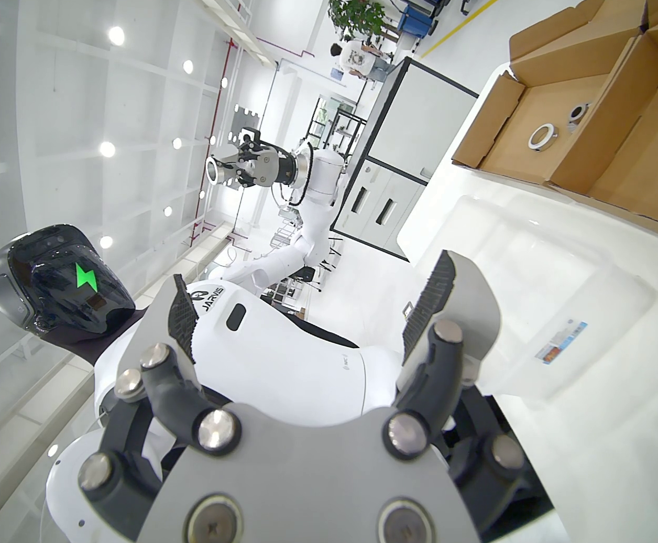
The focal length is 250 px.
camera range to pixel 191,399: 0.07m
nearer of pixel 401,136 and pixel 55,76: pixel 401,136
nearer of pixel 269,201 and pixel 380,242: pixel 380,242
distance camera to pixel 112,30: 2.62m
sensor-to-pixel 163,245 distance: 5.42m
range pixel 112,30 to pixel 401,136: 4.23m
